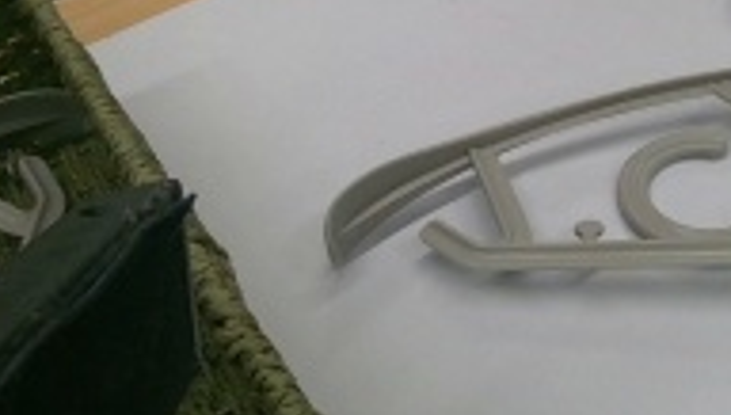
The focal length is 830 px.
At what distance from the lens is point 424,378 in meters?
0.272

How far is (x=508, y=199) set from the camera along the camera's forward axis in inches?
12.28

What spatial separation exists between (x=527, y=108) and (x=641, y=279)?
3.95 inches

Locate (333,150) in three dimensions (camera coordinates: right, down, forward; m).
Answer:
(-0.012, -0.024, 0.353)

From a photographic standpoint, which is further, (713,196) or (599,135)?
(599,135)

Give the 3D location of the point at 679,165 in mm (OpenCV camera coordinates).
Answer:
(125, -17, 316)

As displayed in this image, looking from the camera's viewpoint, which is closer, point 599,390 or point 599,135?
point 599,390

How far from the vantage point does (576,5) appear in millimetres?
396

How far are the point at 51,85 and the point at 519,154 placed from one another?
204mm

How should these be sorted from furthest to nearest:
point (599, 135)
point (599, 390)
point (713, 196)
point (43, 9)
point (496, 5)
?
point (496, 5), point (599, 135), point (713, 196), point (599, 390), point (43, 9)

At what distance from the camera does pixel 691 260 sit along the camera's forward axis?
0.277m

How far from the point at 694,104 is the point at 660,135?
0.025 metres

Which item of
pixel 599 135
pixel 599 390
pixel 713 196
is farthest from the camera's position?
pixel 599 135

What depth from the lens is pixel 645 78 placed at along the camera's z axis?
1.159ft

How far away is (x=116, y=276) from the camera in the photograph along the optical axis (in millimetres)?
81

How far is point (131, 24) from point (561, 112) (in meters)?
0.258

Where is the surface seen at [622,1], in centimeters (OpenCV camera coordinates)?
(12.7, -10.2, 39.3)

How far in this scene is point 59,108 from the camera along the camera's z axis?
0.359 m

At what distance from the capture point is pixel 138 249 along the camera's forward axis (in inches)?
3.36

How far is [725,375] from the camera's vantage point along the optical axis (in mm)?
253

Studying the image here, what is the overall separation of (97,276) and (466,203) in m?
0.249

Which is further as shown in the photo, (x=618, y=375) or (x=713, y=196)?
(x=713, y=196)

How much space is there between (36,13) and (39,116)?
13.2cm
